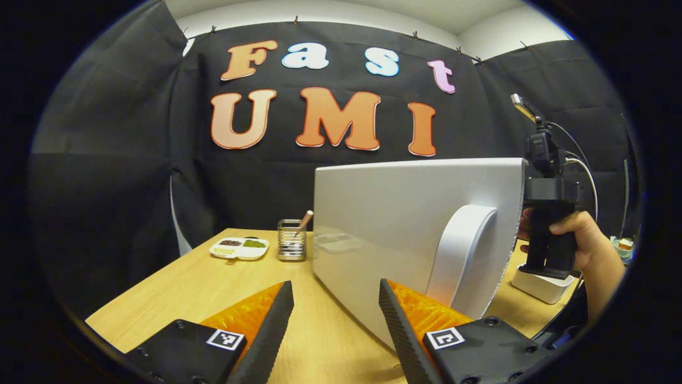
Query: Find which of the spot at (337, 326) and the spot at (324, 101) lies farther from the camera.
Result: the spot at (324, 101)
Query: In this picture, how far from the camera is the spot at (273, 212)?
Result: approx. 87.3 centimetres
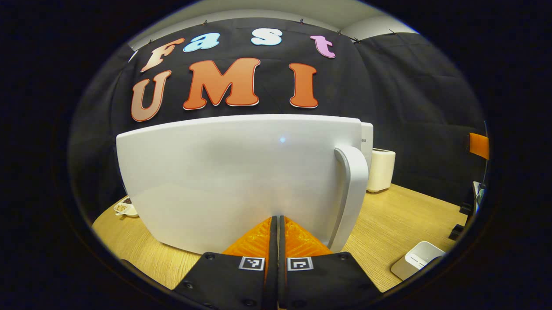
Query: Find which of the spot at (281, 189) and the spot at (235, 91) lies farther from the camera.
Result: the spot at (235, 91)
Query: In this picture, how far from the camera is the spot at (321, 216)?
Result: approx. 15.2 centimetres
